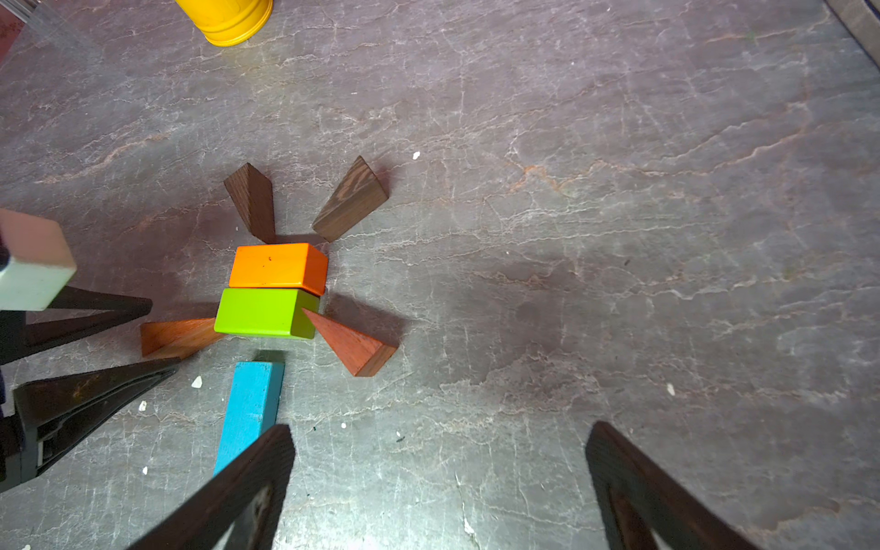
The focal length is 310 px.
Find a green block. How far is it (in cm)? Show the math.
Pixel: (258, 312)
Endpoints: (218, 309), (304, 314)
Size in the image = √((304 − 218)² + (314 − 309)²) = 86 px
Physical size ≈ 6.4 cm
Distance = focal length × physical size ÷ size in the image = 310 × 6.4 ÷ 86 = 23.1 cm
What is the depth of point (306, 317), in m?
0.221
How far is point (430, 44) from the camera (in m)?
0.299
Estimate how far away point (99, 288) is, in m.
0.285
